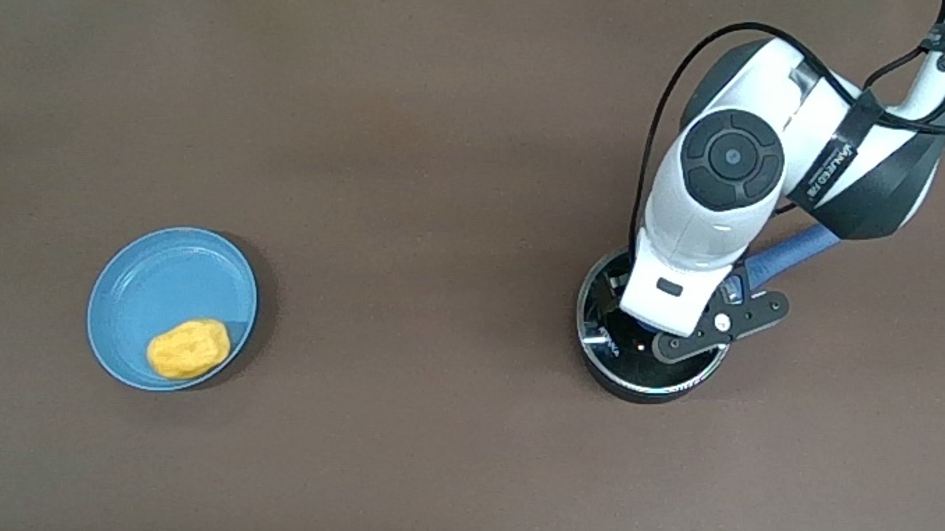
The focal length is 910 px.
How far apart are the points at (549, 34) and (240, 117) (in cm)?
41.8
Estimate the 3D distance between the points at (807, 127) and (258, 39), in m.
0.825
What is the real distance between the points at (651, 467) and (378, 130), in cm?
54.2
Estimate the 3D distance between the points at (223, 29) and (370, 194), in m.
0.315
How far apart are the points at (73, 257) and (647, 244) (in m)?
0.766
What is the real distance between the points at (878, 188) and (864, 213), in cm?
2.1
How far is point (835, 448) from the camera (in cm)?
103.7
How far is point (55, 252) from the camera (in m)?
1.115
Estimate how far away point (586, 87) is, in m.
1.188
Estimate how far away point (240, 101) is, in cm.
118.4
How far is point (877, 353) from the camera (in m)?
1.072
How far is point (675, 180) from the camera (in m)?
0.616
